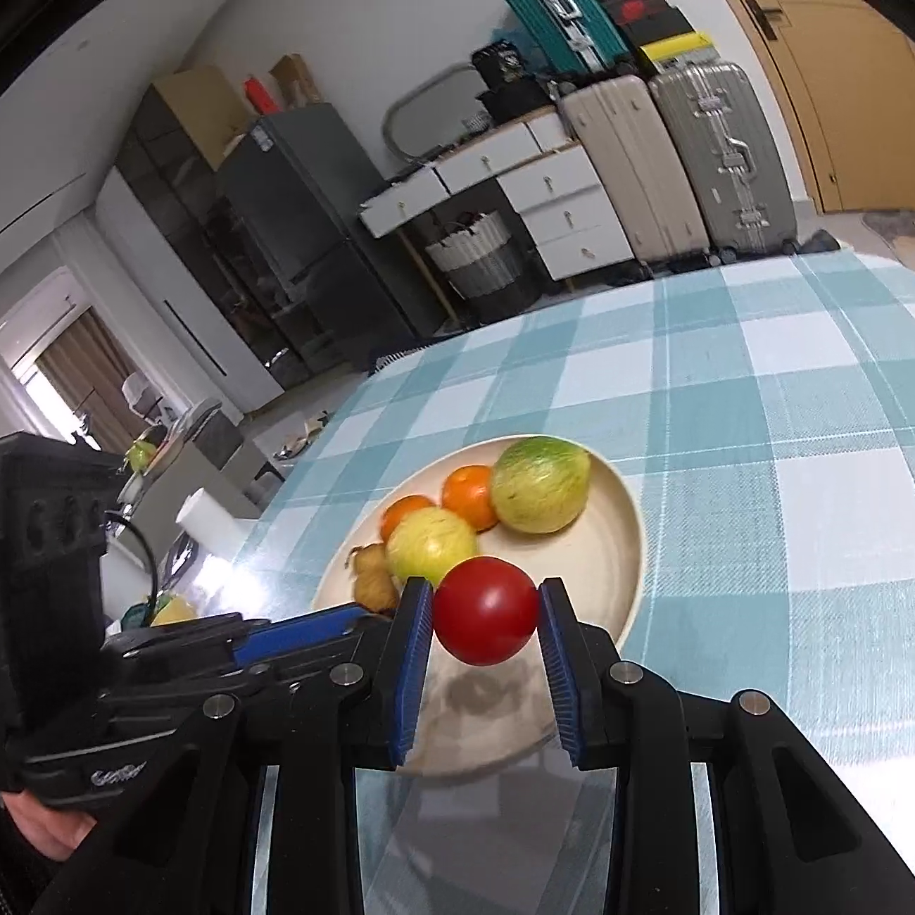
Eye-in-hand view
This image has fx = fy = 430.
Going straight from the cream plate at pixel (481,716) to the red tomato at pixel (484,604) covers 3.8 inches.
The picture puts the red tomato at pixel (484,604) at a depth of 4.4 inches.
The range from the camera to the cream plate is 6.9 inches.
